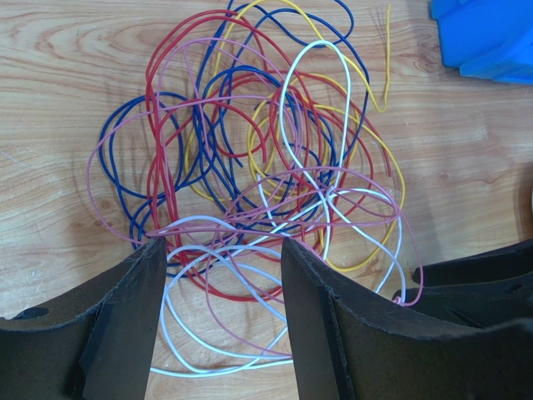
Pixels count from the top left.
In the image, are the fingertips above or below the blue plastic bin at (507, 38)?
below

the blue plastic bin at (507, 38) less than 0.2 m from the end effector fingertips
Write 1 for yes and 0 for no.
0

